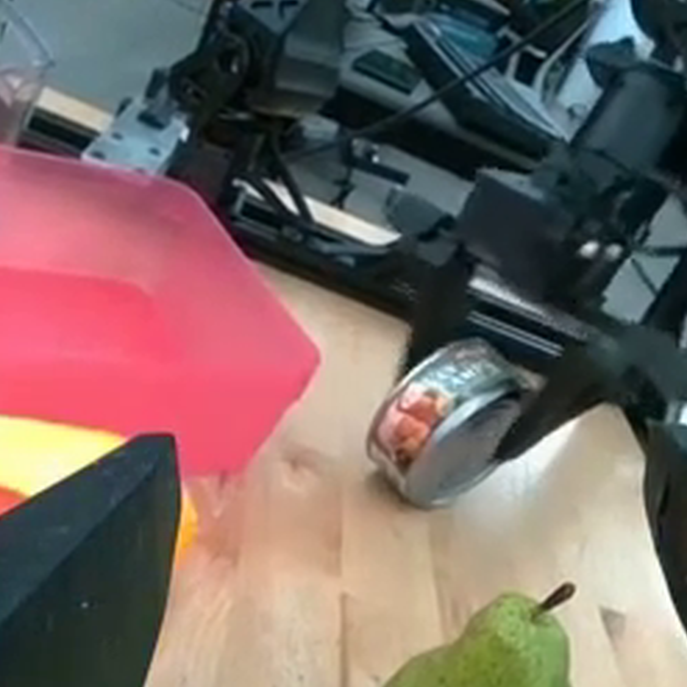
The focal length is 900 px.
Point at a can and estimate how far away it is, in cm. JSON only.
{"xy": [446, 415], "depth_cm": 42.4}
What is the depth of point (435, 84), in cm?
112.2
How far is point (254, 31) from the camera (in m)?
0.578
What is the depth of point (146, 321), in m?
0.506
